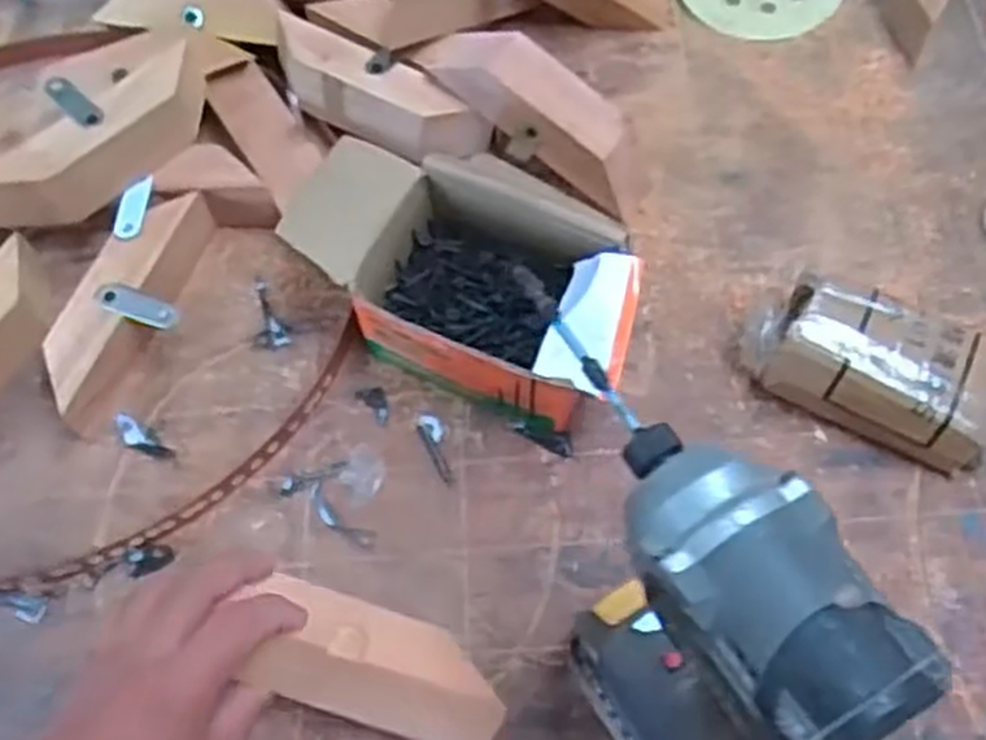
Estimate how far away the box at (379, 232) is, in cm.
58.1
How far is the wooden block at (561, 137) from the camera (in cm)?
62.9
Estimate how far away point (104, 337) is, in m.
0.583
